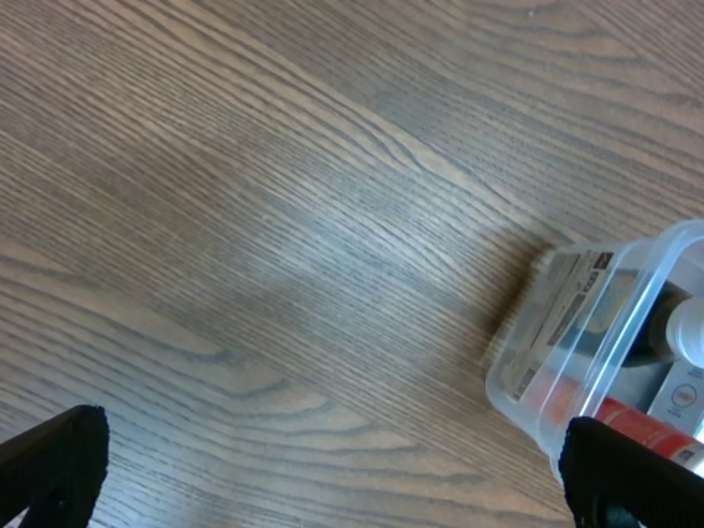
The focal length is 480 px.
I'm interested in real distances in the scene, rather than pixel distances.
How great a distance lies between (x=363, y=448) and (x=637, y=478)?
0.758 ft

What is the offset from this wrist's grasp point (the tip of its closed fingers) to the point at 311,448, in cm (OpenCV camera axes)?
(-1.9, 7.6, 18.7)

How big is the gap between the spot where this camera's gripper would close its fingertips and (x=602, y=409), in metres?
0.180

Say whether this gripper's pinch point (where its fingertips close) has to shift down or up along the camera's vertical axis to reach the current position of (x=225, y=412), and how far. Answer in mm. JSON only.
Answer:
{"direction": "down", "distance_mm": 52}

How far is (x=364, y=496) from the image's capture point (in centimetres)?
29.0

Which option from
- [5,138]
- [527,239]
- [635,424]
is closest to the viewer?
[635,424]

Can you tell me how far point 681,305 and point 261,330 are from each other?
205 mm

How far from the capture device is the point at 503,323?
0.302 m

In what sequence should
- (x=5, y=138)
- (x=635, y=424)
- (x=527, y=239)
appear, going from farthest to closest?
(x=527, y=239) → (x=5, y=138) → (x=635, y=424)

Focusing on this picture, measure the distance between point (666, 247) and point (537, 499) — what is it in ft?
0.633

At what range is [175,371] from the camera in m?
0.265

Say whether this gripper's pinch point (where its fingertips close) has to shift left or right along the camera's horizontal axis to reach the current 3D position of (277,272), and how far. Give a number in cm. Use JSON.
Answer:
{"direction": "left", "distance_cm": 3.8}

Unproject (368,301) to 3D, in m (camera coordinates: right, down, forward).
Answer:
(0.010, 0.022, 0.284)

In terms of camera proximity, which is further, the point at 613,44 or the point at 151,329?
the point at 613,44

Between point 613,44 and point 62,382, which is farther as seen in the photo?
point 613,44

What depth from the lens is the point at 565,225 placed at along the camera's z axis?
0.306 m

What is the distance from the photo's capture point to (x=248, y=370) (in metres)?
0.272

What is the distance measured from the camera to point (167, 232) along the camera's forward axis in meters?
0.260

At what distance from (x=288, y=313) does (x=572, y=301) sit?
0.500 feet

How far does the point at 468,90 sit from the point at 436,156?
4.5cm

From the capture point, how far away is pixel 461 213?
292 mm

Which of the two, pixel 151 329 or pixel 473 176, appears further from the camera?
pixel 473 176

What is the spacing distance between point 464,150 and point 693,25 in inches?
7.04

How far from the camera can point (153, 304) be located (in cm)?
26.0

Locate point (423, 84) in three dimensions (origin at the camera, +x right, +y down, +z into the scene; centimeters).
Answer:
(4.2, -10.6, 28.3)

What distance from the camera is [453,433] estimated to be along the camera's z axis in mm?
299

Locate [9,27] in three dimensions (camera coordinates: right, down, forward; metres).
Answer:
(-0.178, -0.123, 0.239)
